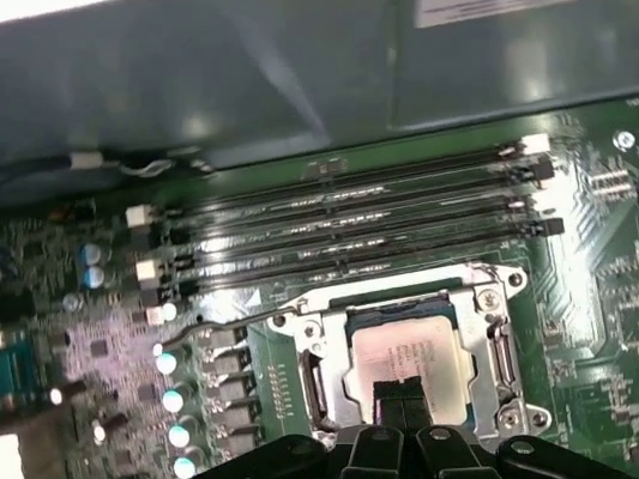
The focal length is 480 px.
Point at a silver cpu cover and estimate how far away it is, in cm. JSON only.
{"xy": [450, 337], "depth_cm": 17.9}
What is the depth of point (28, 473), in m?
0.17
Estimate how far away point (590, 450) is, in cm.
18.6
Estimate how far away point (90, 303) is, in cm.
19.1
